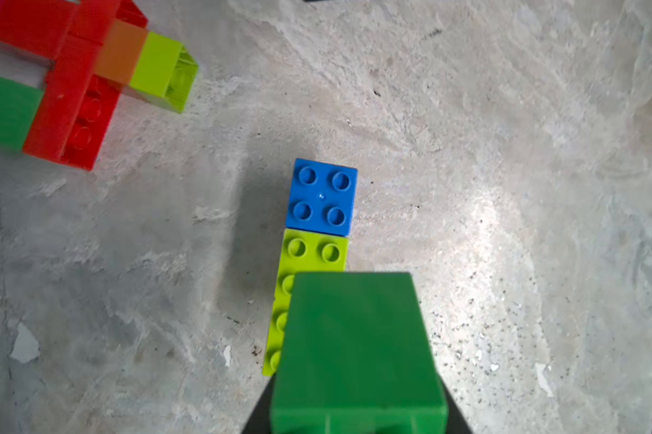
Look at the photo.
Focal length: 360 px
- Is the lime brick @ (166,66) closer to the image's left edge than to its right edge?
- Yes.
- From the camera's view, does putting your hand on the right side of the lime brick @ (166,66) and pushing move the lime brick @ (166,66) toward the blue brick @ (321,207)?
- No.
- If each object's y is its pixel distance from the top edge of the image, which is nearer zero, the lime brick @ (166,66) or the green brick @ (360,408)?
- The lime brick.
